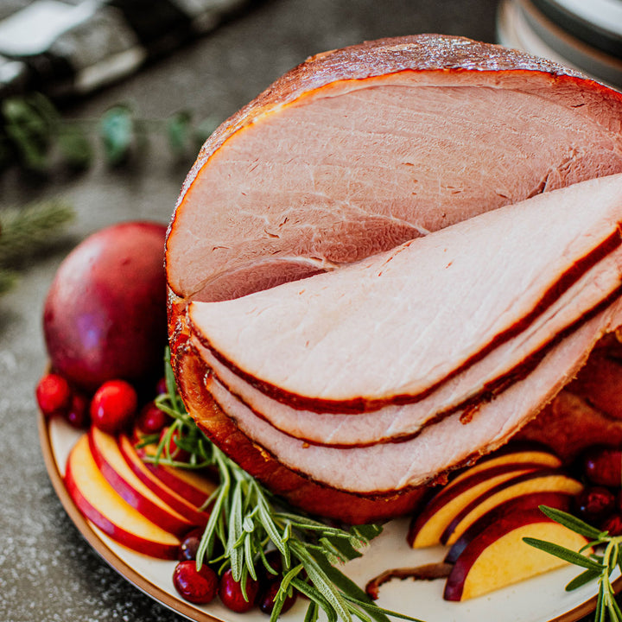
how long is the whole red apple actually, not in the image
Maybe 0.071 m.
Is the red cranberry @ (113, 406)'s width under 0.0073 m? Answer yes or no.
no
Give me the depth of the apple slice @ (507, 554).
Maybe 0.372 m.
